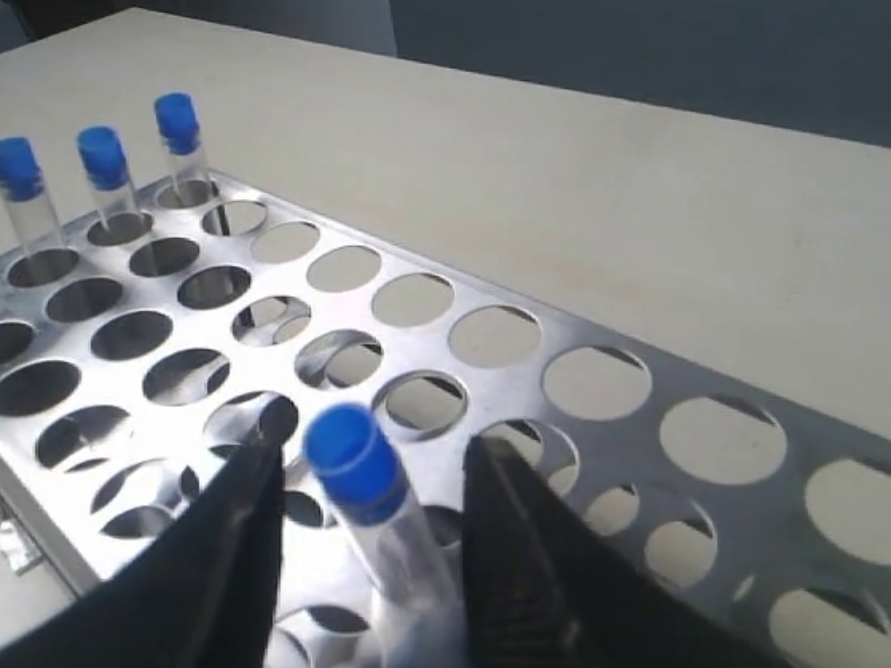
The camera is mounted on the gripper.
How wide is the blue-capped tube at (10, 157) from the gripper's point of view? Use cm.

1.2

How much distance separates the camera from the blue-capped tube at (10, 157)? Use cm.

22.1

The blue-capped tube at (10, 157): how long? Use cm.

3.5

